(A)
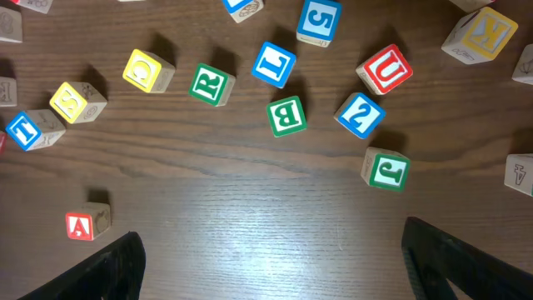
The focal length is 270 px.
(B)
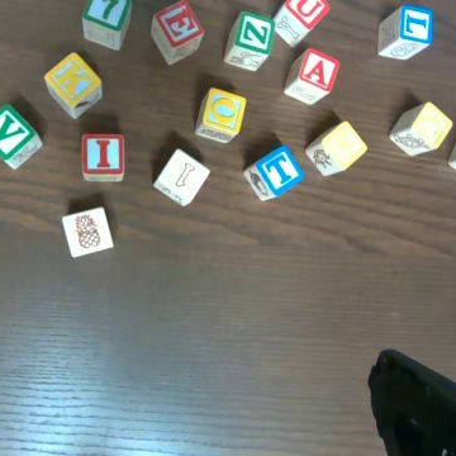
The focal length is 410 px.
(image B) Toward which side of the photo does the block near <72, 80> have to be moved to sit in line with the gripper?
right

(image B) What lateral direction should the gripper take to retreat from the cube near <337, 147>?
left

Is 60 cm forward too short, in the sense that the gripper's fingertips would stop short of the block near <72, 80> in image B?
No

